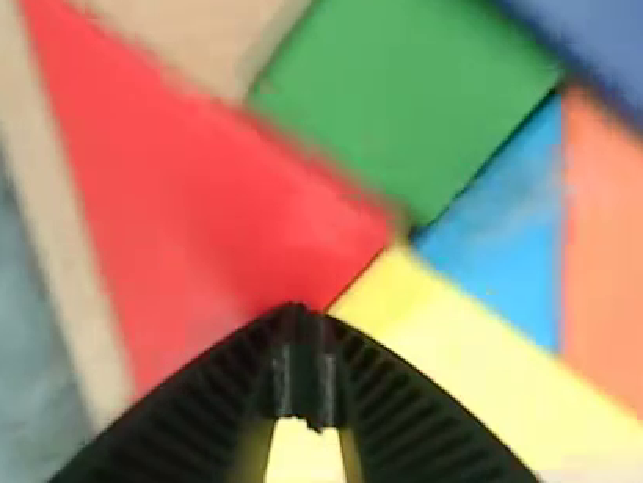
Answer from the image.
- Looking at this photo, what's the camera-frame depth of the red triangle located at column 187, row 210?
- 11.4 cm.
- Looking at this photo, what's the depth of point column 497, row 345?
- 12.3 cm.
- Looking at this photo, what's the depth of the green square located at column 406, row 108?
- 10.7 cm.
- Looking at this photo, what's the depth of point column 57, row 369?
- 14.1 cm.
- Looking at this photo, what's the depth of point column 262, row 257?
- 11.7 cm.
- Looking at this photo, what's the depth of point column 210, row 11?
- 10.7 cm.
